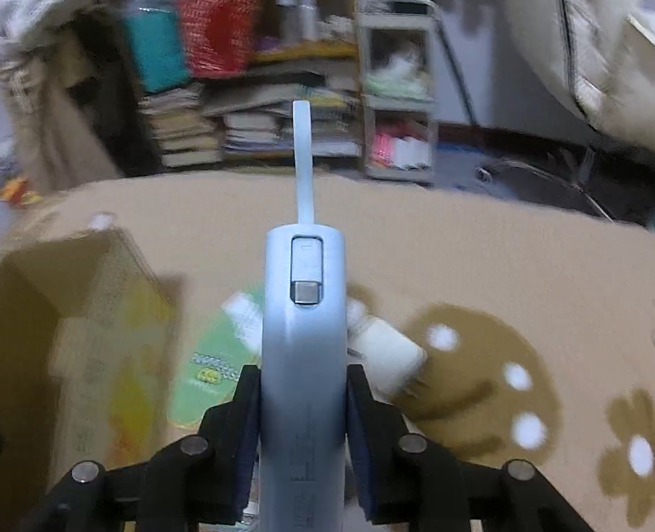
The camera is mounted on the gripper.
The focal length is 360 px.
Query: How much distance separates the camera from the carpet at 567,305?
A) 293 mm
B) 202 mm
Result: A
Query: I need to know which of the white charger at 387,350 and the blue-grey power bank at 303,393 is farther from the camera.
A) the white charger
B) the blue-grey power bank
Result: A
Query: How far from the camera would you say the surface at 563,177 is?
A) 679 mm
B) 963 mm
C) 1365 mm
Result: B
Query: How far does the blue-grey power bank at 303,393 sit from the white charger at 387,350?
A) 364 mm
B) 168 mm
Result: B
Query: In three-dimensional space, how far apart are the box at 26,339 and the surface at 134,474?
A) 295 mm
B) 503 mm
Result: A
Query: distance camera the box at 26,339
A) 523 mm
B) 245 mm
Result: B
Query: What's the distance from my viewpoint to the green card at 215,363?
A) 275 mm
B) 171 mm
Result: A
